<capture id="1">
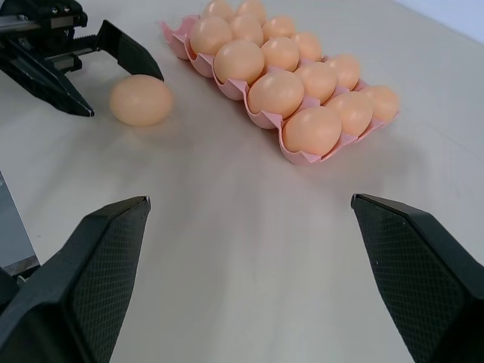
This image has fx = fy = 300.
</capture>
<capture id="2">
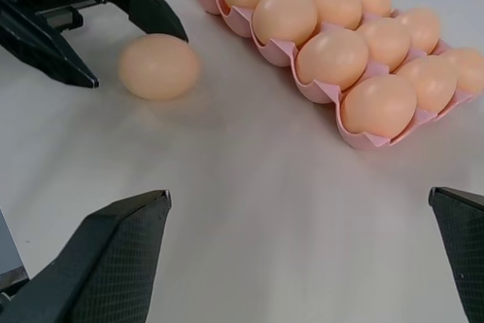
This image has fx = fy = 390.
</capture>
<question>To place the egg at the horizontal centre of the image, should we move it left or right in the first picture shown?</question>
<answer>Right.</answer>
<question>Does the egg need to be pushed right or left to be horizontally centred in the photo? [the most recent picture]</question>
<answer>Right.</answer>
